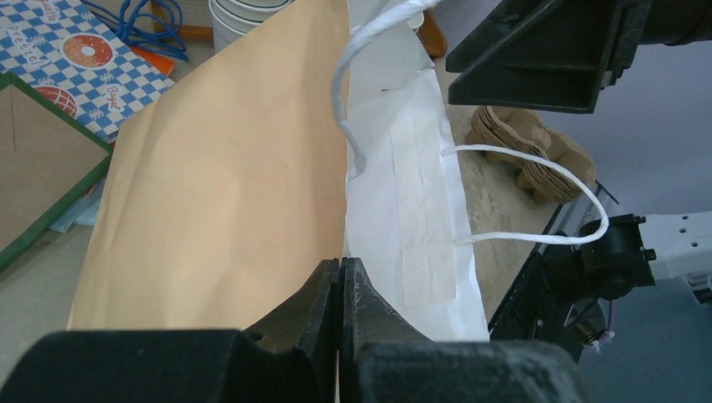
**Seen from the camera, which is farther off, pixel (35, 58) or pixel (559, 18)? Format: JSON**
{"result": "pixel (35, 58)"}

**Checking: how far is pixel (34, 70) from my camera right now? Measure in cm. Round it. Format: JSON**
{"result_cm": 36}

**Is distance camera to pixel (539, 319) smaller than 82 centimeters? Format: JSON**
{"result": true}

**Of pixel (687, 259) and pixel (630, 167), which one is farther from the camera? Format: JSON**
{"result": "pixel (630, 167)"}

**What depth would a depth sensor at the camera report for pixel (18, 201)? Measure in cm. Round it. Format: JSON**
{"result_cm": 30}

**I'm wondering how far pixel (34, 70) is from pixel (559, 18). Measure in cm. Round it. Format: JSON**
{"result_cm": 47}

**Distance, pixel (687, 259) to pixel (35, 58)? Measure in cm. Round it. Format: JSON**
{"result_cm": 72}

